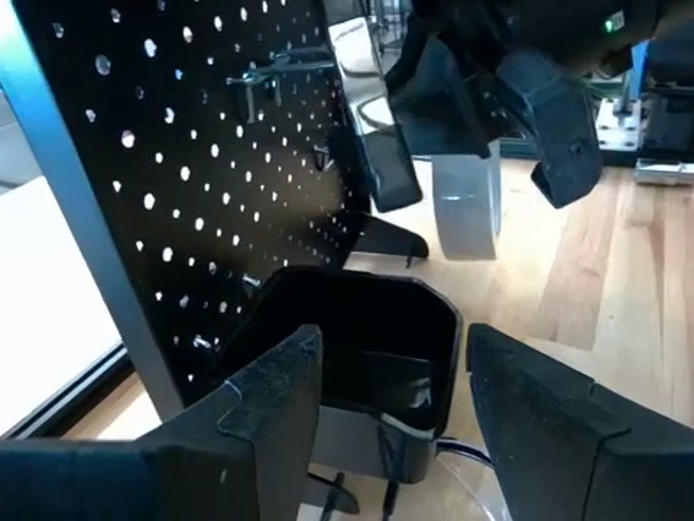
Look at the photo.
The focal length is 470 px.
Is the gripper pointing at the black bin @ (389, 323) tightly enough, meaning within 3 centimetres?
No
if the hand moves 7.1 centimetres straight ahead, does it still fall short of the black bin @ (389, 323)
Yes
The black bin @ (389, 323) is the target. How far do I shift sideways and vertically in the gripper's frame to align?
Right: 0.7 centimetres, down: 7.2 centimetres
